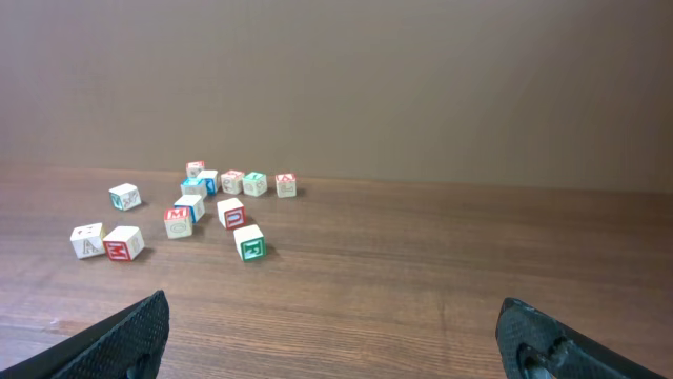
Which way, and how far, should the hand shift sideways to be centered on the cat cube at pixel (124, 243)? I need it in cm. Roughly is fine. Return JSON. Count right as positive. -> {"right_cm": -25}
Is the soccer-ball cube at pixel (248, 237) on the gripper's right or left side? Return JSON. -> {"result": "left"}
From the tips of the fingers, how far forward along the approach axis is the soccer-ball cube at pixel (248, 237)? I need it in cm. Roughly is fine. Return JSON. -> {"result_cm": 28}
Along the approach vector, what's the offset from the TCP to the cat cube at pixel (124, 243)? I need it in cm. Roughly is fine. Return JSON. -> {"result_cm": 27}
